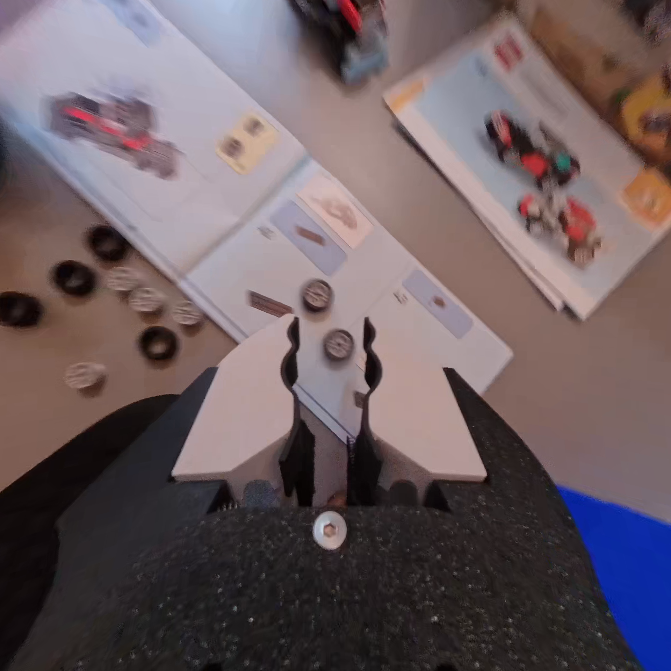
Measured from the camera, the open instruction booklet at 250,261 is 19 cm away.
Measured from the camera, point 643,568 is 11 cm away.
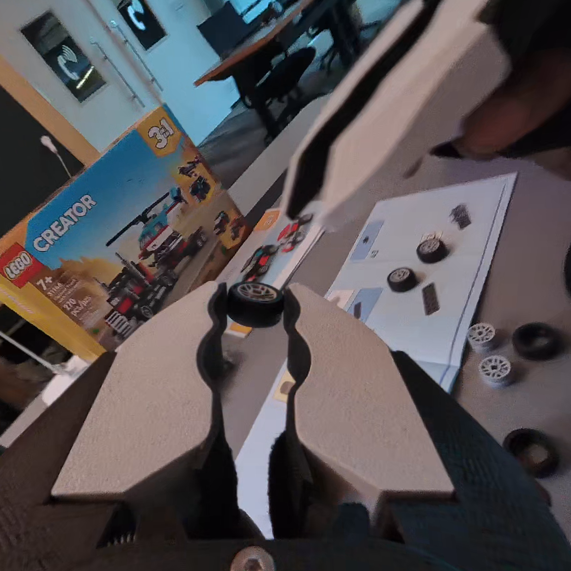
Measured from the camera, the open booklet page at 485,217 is 32 cm away.
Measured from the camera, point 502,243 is 29 cm away.
